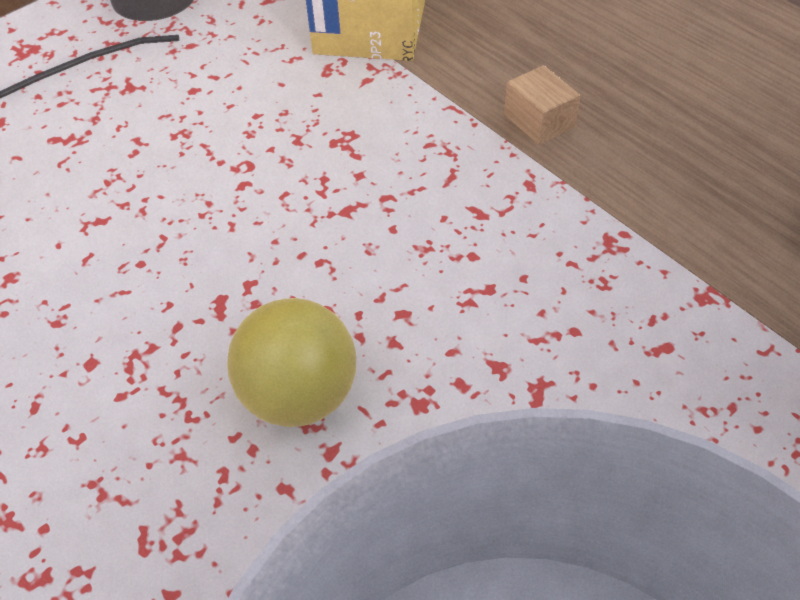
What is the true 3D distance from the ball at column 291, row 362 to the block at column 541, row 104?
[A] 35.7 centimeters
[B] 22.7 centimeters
B
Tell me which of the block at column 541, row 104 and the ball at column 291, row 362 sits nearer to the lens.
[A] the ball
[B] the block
A
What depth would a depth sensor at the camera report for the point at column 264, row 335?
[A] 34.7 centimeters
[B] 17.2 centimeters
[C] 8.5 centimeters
A
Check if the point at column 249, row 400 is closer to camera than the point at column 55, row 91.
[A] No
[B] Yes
B
